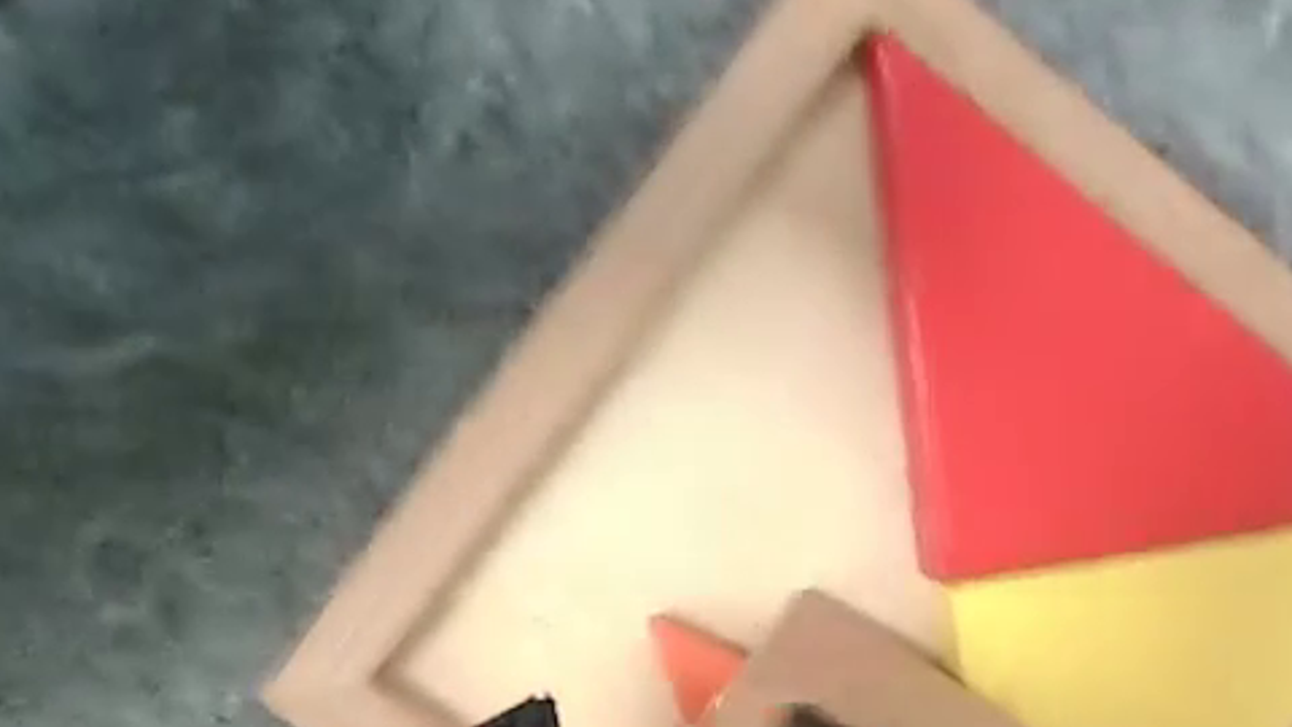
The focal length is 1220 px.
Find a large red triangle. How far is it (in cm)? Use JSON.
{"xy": [1094, 410], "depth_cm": 15.5}
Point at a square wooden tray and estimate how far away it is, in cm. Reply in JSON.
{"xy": [679, 445], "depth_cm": 15.5}
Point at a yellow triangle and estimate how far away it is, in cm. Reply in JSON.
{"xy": [1158, 674], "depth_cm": 15.8}
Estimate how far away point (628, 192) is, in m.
0.15
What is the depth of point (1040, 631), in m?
0.16
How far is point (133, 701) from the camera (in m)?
0.15
